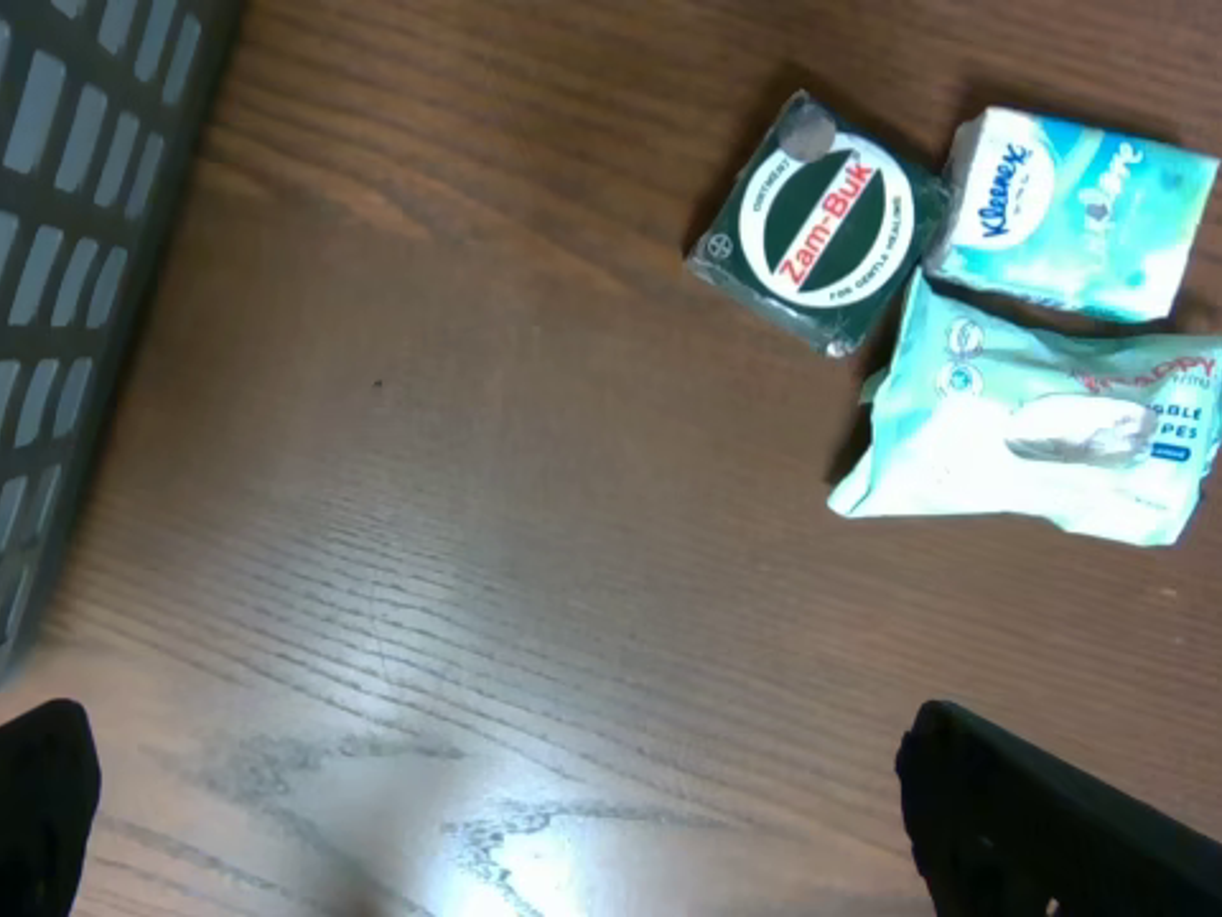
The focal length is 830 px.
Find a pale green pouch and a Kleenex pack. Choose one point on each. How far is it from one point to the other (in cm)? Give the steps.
Pale green pouch: at (1047, 424), depth ≈ 25.8 cm
Kleenex pack: at (1080, 199), depth ≈ 25.7 cm
Gap across the image ≈ 7.1 cm
Depth gap = 25.8 − 25.7 = 0.1 cm
Total distance = √(gap across the image² + depth gap²) = √(7.1² + 0.1²) = 7.1 cm
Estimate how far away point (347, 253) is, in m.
0.301
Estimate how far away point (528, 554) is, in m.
0.306
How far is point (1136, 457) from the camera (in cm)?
25.3
